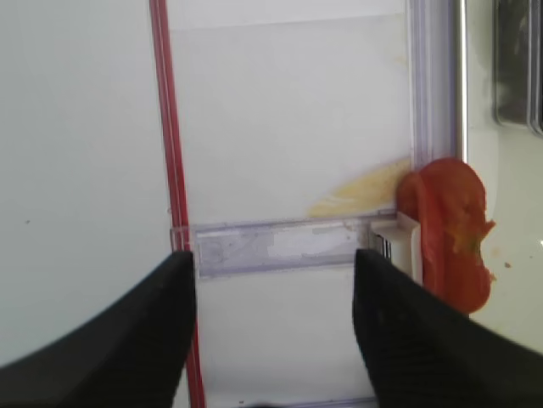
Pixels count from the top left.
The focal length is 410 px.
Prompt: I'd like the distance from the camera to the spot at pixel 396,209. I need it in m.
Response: ~0.282 m

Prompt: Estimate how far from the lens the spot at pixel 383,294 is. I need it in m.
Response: ~0.092 m

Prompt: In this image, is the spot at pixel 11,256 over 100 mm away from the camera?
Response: yes

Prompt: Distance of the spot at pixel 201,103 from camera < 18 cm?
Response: no

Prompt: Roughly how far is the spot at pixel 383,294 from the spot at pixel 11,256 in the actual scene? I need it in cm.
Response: ~27.5 cm

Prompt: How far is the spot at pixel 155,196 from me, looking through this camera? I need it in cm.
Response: ~27.8 cm

